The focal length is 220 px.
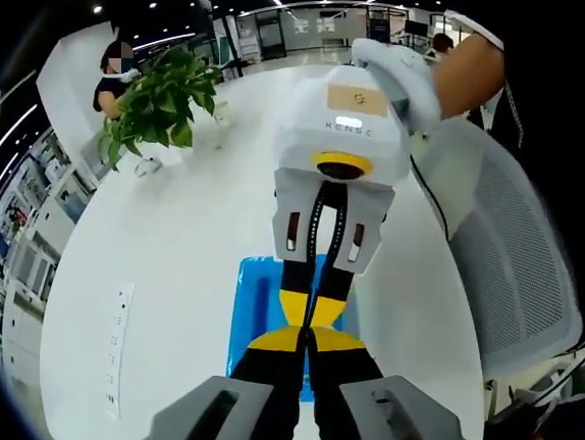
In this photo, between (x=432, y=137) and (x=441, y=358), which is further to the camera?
(x=432, y=137)

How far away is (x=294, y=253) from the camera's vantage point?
149 millimetres

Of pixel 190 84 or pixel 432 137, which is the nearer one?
pixel 432 137

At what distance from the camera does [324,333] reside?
0.326 ft

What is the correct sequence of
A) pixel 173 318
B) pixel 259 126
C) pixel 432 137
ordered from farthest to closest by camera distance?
pixel 259 126 → pixel 432 137 → pixel 173 318

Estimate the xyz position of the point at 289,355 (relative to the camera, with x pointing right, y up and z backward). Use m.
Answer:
(-0.002, -0.055, -0.075)

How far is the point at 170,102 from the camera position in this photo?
37.0 cm

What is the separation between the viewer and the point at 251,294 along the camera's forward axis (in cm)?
26.8

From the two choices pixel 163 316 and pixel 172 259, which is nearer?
pixel 163 316

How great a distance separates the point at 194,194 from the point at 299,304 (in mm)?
414

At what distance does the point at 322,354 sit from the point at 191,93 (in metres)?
0.593

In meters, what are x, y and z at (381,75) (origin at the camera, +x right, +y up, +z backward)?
(0.042, 0.071, -0.081)

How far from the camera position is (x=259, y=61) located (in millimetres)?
4586

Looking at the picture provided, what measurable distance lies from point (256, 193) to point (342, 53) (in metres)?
5.991

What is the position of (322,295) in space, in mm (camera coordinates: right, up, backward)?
(21, -53, -144)

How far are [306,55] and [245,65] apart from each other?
5.380 feet

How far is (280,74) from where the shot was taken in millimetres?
1197

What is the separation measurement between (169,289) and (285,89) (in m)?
0.952

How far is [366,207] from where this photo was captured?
0.463 ft

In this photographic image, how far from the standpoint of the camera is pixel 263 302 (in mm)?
276

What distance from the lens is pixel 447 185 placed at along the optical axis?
341 mm

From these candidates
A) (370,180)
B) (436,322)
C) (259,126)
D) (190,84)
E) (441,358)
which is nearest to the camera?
(370,180)

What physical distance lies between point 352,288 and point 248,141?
487 mm
